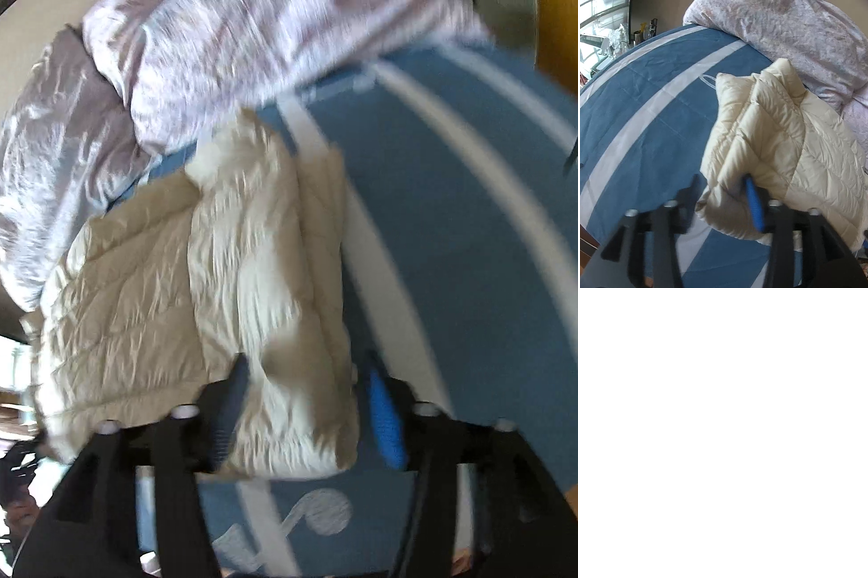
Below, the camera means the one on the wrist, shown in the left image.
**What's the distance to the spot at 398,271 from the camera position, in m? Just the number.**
0.173

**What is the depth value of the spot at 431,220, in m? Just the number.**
0.173

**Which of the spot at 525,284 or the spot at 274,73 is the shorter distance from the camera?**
spot at 525,284

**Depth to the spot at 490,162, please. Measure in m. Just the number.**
0.162

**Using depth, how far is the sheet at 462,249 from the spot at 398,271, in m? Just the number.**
0.049

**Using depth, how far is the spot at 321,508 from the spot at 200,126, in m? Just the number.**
0.429

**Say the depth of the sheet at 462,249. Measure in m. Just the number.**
0.158

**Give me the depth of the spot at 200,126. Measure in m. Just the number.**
0.308

